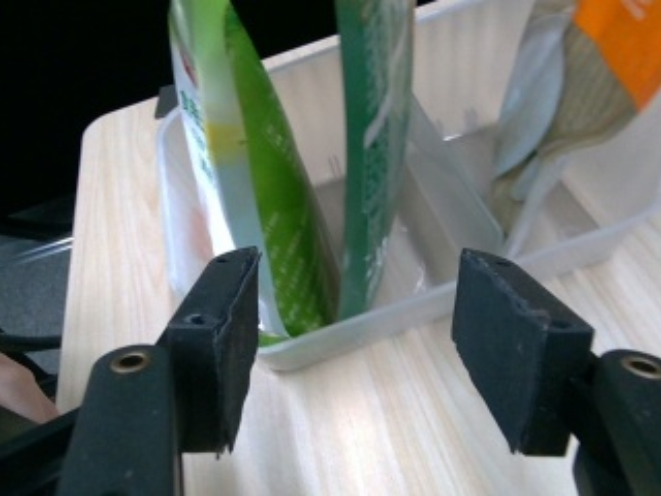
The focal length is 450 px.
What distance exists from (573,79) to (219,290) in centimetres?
18.1

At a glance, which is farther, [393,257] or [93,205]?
[93,205]

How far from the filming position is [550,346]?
72mm

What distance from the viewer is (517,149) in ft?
0.716

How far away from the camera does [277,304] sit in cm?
19.7

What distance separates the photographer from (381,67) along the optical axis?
0.137 metres

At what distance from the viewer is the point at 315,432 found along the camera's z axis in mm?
231

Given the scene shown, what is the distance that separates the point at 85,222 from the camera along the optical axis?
1.134 ft

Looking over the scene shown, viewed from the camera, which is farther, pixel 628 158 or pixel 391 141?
pixel 628 158

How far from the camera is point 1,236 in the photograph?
49.05 inches

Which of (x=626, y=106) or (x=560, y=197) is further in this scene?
(x=560, y=197)

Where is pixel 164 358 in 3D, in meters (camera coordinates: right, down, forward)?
(-0.025, 0.017, 0.067)

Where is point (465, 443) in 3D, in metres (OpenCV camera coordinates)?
(0.065, 0.094, 0.217)

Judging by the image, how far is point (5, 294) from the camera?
1.151 metres

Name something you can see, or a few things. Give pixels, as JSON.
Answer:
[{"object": "clear bin", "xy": [362, 333]}]

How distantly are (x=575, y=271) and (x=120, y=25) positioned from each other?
0.835 m

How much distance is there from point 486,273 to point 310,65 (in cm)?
20.0

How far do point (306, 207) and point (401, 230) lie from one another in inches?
3.50
